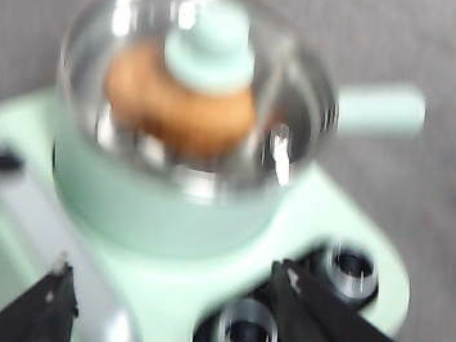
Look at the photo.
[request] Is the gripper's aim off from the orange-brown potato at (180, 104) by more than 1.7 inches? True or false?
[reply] false
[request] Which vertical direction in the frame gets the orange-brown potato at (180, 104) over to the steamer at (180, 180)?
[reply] down
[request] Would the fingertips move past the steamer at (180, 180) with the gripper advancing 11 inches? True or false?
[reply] true
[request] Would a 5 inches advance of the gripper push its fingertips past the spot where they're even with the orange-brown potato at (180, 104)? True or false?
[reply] false
